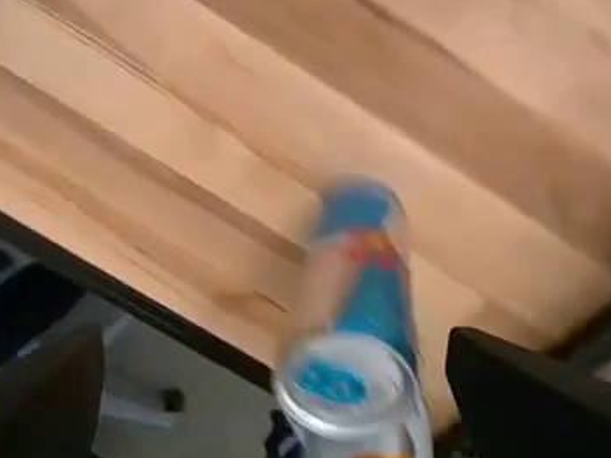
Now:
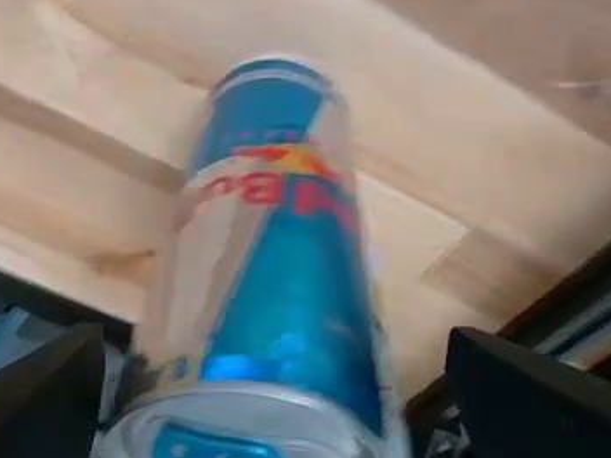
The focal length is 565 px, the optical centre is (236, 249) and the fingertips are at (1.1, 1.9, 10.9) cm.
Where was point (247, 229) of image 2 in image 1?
[349, 274]
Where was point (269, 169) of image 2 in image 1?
[360, 243]
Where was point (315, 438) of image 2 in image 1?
[383, 371]
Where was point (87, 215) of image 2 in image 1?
[222, 267]
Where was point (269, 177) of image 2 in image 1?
[360, 248]
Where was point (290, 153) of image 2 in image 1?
[372, 236]
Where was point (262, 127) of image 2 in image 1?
[358, 221]
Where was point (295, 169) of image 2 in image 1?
[374, 245]
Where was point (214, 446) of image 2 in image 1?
[334, 370]
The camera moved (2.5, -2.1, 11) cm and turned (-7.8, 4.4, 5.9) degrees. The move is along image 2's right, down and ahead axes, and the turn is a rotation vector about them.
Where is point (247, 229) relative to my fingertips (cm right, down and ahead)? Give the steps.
In image 1: (349, 274)
Lens distortion: small
Corrected for the turn = (349, 274) rotated by (7.8, -4.4, -5.9) degrees = (303, 188)
Shift in x = 303 − 247 = 56 px
Pixels from centre = 303 − 236 = 67 px
Depth = (focal length × move right − pixels from centre × move ahead) / shift = (565 × 2.5 − 67 × 11) / 56 = (1412.5 − 737) / 56 = 675.5 / 56 = 12.1 cm
Right of the camera = (x − centre x) × depth / focal length = (247 − 236) × 12.1 / 565 = 0.2 cm
Down from the camera = (y − centre y) × depth / focal length = (229 − 249) × 12.1 / 565 = -0.4 cm
From the fingertips = (right, down, depth) − fingertips = (0.2, -0.4, 12.1) − (1.1, 1.9, 10.9) = (-0.9, -2.3, 1.2) cm
Is that point where the fingertips would close? no
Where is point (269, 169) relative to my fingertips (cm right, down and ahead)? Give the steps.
In image 1: (360, 243)
Lens distortion: small
Corrected for the turn = (360, 243) rotated by (7.8, -4.4, -5.9) degrees = (311, 156)
Shift in x = 311 − 269 = 42 px
Pixels from centre = 311 − 236 = 75 px
Depth = (focal length × move right − pixels from centre × move ahead) / shift = (565 × 2.5 − 75 × 11) / 42 = (1412.5 − 825) / 42 = 587.5 / 42 = 14.0 cm
Right of the camera = (x − centre x) × depth / focal length = (269 − 236) × 14.0 / 565 = 0.8 cm
Down from the camera = (y − centre y) × depth / focal length = (169 − 249) × 14.0 / 565 = -2.0 cm
From the fingertips = (right, down, depth) − fingertips = (0.8, -2.0, 14.0) − (1.1, 1.9, 10.9) = (-0.3, -3.9, 3.1) cm
Is that point where the fingertips would close? no
